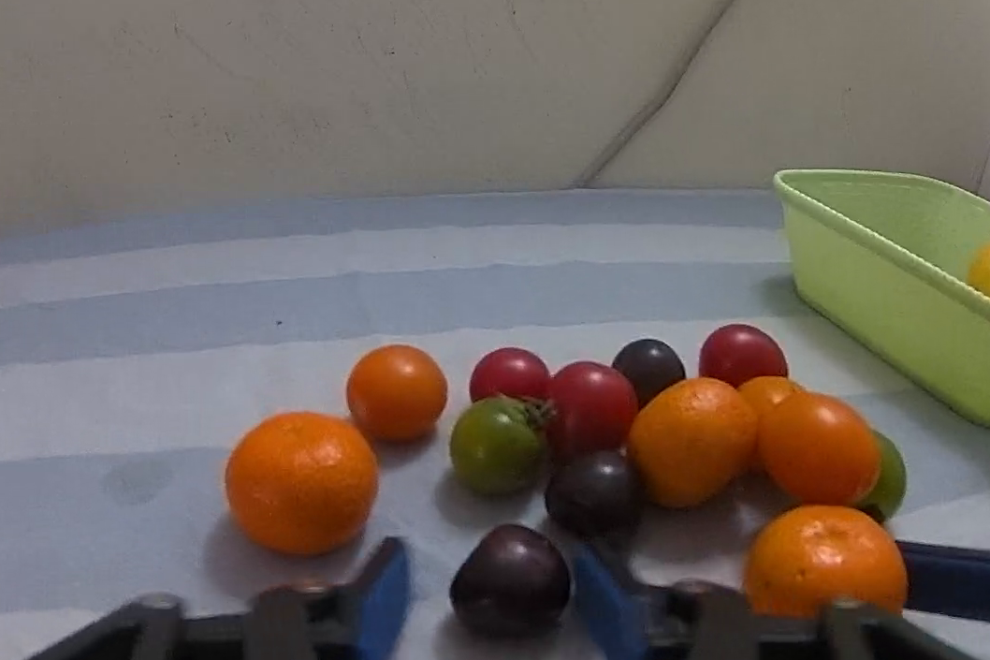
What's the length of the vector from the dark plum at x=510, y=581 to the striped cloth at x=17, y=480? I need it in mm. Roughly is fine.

I get 155 mm.

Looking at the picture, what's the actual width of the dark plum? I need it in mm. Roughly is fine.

Just about 25 mm.

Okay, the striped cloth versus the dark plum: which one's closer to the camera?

It's the dark plum.

